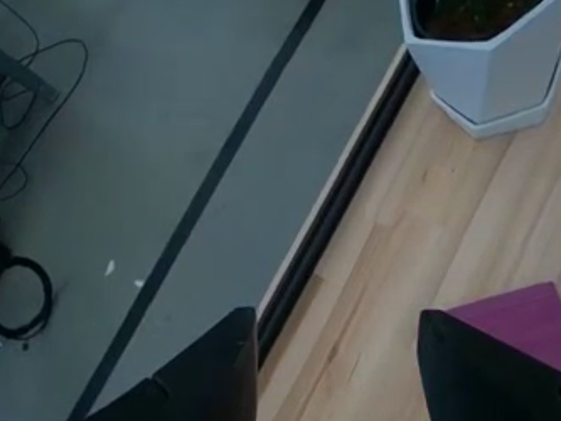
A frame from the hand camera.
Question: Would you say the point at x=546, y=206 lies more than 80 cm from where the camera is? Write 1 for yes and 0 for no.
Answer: 0

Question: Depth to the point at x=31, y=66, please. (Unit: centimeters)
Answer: 285.2 cm.

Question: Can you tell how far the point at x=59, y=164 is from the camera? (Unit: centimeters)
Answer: 236.5 cm.

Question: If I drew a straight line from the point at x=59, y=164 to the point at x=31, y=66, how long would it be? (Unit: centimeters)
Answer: 79.9 cm.

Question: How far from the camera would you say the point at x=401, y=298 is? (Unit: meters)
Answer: 0.526 m.

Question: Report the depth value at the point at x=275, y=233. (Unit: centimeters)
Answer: 167.5 cm.

